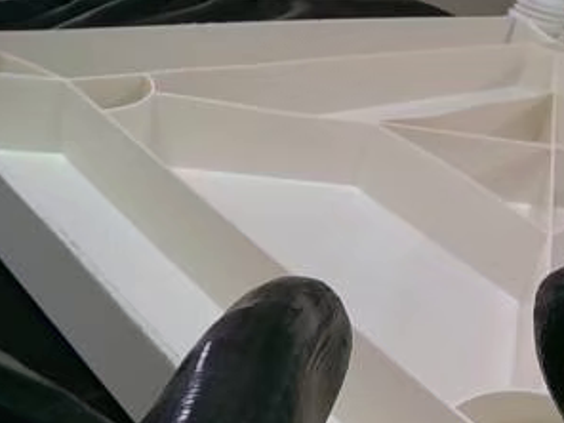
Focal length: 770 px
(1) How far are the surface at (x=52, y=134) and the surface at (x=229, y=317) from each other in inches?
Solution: About 9 inches
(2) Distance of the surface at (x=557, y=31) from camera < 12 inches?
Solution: No
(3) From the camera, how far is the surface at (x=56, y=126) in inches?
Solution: About 12 inches
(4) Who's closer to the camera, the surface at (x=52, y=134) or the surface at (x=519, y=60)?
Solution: The surface at (x=52, y=134)
